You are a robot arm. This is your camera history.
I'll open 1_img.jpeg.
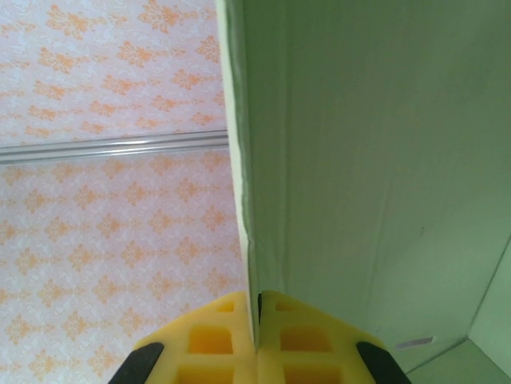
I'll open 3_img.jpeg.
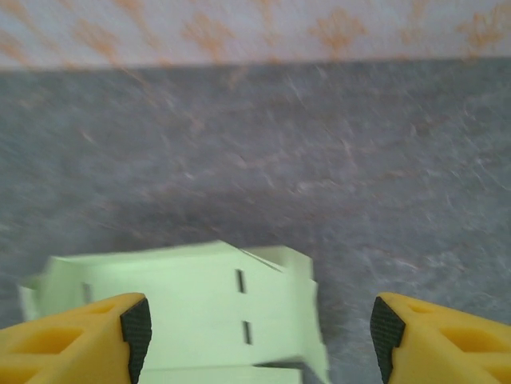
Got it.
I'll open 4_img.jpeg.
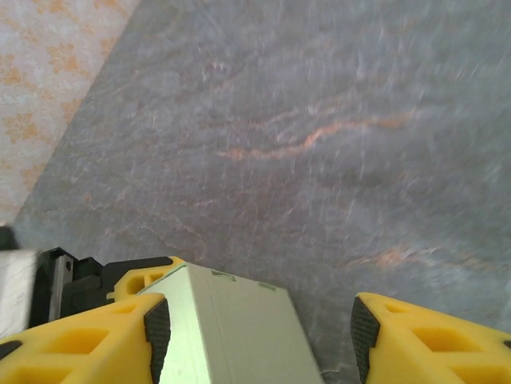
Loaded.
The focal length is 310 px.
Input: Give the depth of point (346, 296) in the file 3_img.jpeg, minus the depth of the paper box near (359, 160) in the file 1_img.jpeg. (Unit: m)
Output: 0.170
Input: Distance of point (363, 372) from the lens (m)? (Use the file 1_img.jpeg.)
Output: 0.054
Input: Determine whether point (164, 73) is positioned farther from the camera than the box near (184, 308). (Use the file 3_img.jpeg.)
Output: yes
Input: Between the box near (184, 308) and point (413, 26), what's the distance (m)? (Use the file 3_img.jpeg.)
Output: 0.349
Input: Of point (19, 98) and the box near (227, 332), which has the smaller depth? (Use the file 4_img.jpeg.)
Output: box near (227, 332)
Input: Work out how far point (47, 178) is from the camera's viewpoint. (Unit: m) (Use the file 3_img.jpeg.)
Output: 0.365
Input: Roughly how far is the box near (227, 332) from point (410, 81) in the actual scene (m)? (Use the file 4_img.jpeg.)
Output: 0.214
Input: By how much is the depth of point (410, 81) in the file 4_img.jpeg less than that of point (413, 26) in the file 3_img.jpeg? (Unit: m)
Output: 0.074
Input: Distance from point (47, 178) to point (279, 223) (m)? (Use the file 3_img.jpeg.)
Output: 0.279
